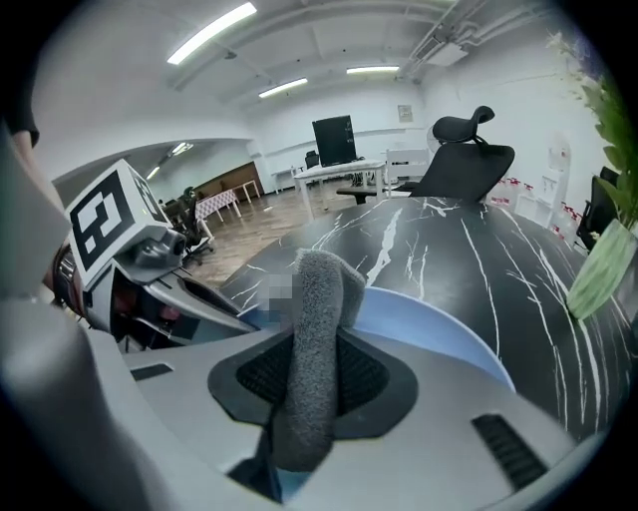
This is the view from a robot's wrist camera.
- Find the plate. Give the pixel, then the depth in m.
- (x=418, y=329), 0.10 meters
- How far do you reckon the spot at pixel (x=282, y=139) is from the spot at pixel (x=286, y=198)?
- 2.15 meters
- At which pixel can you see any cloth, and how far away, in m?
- (x=316, y=340), 0.09 meters
